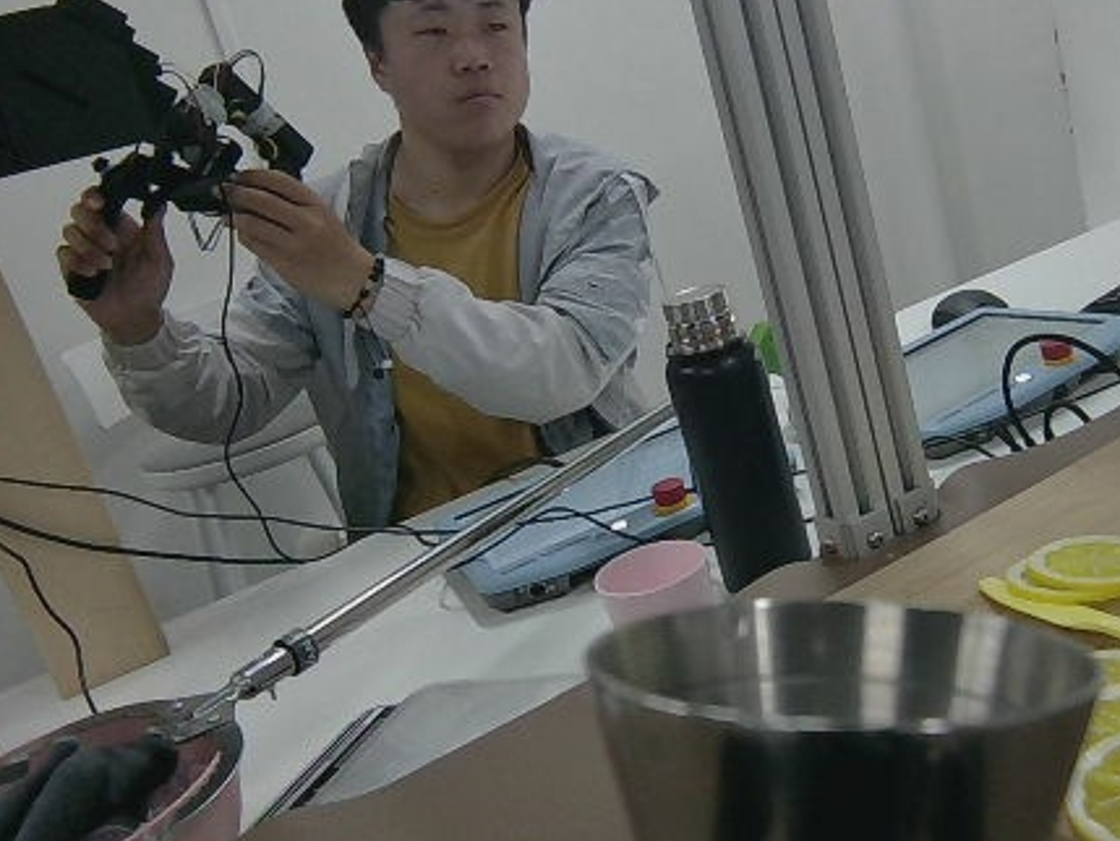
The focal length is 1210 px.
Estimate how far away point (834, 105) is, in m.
0.615
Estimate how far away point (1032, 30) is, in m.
2.413
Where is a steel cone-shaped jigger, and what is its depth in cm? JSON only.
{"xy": [841, 771], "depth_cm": 15.4}
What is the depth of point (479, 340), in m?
1.233
